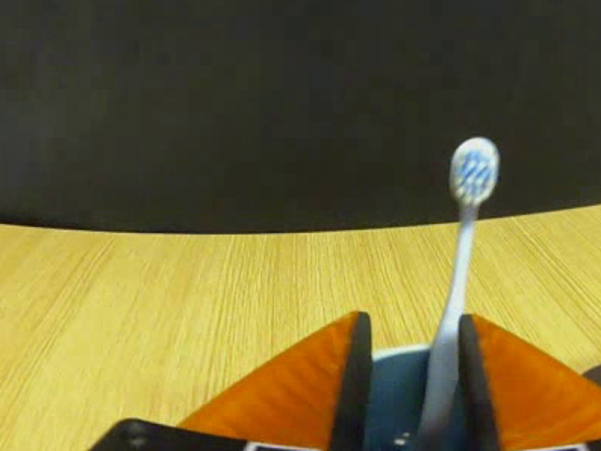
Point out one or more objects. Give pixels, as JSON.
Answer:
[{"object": "cup", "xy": [392, 433]}, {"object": "white toothbrush", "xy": [456, 283]}]

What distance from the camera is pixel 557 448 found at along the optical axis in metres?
0.074

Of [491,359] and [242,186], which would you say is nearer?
[491,359]

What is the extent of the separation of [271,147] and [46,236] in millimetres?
264

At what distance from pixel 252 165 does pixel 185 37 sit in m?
0.133

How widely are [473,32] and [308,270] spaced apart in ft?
0.842

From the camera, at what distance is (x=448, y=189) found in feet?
1.371

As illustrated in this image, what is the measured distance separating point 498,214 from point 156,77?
1.116 feet

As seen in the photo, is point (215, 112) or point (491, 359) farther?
point (215, 112)

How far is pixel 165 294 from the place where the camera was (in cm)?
38.1

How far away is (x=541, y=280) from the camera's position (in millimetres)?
356

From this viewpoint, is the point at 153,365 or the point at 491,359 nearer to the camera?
the point at 491,359

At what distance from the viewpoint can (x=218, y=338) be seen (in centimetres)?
33.7

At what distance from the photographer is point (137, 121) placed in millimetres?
390

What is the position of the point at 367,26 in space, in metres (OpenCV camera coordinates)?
(0.047, -0.168, 0.330)

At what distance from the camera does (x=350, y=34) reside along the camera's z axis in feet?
1.097

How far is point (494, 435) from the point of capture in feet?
0.292

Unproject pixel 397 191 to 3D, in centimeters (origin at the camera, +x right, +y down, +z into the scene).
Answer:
(8.5, -3.3, 42.0)
